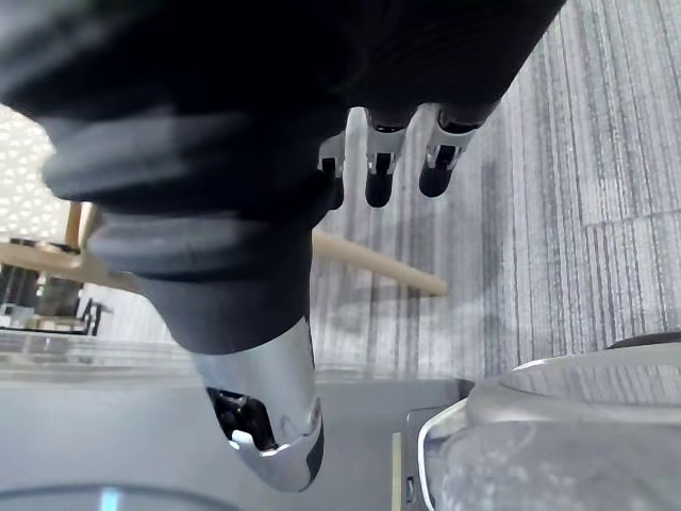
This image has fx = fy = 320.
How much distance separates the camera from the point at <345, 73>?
~46 millimeters

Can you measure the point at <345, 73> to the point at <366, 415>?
~320 millimeters

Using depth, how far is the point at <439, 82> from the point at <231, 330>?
~67 millimeters

